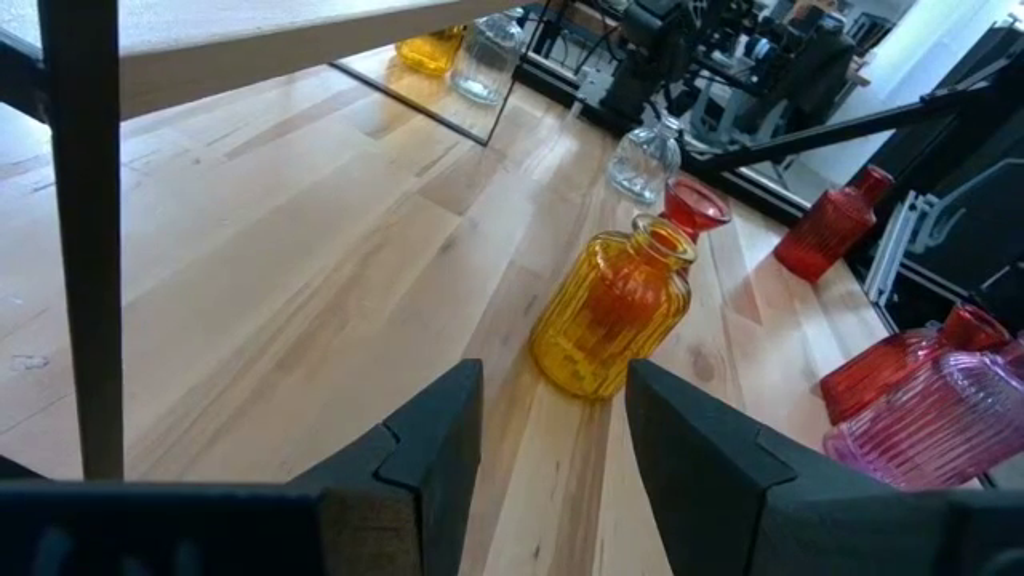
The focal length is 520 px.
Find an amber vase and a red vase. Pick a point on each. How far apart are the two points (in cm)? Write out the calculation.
Amber vase: at (620, 303), depth ≈ 24.9 cm
Red vase: at (816, 242), depth ≈ 55.9 cm
Gap across the image ≈ 28.3 cm
Depth gap = 55.9 − 24.9 = 31.0 cm
Total distance = √(gap across the image² + depth gap²) = √(28.3² + 31.0²) = 42.0 cm
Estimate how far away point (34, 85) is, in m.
0.075
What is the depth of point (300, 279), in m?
0.263
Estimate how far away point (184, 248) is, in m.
0.247
